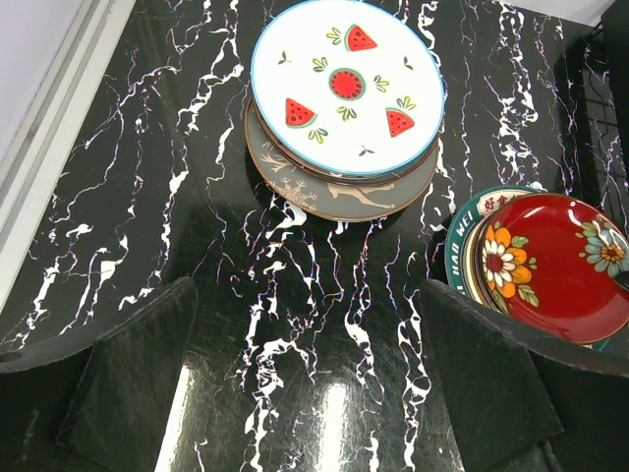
- the spot at pixel (550, 227)/the spot at pixel (562, 185) closer to camera: The spot at pixel (550, 227)
- the spot at pixel (459, 325)/the spot at pixel (569, 168) closer to camera: The spot at pixel (459, 325)
- the spot at pixel (503, 361)/the spot at pixel (450, 345) closer to camera: The spot at pixel (503, 361)
- distance camera to the spot at pixel (257, 434): 33 centimetres
- measured distance the spot at pixel (569, 168) to the spot at pixel (550, 227): 14 centimetres
- spatial distance the spot at pixel (562, 185) to the spot at pixel (459, 325): 46 centimetres
